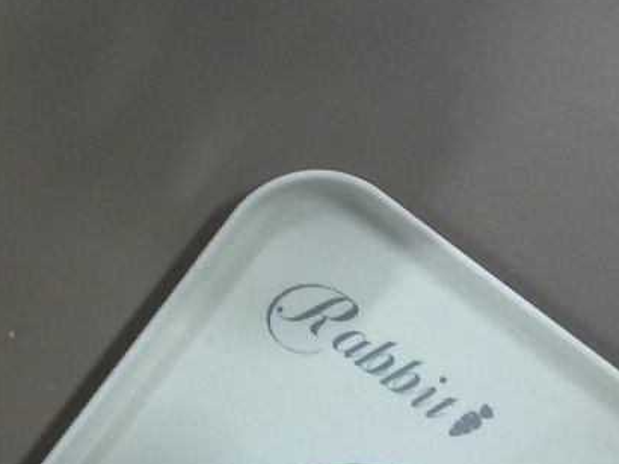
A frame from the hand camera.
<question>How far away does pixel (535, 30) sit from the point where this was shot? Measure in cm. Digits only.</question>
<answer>25</answer>
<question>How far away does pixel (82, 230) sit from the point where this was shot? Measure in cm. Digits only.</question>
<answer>24</answer>
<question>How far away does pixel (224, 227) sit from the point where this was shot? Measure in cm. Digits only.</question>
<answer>23</answer>
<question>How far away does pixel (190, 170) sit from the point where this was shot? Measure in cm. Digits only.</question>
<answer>24</answer>
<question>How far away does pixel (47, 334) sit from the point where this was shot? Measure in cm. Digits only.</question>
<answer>24</answer>
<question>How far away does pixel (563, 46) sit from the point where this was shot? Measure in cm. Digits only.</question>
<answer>25</answer>
